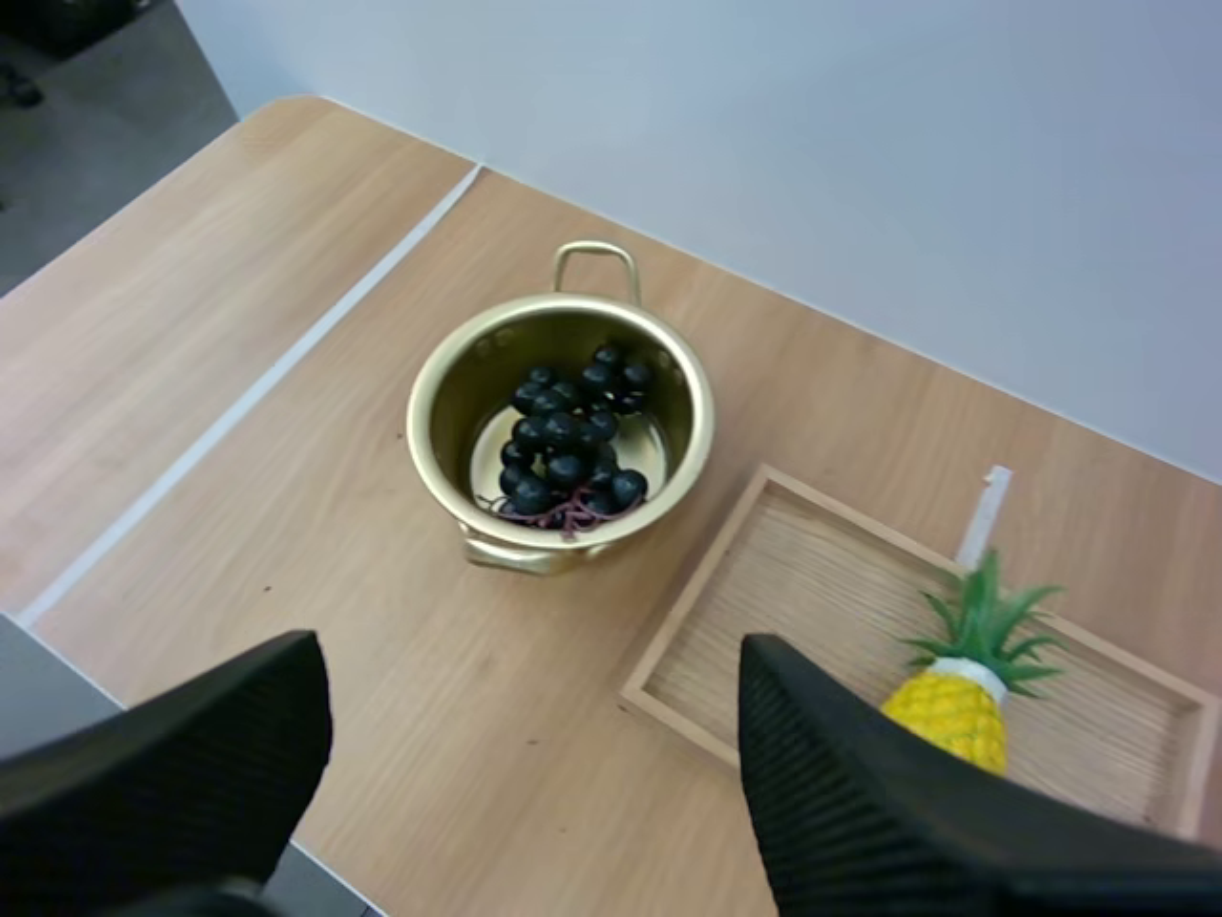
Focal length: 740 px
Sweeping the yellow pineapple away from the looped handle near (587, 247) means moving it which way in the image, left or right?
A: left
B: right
B
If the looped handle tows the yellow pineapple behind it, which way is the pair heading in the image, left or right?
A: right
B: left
B
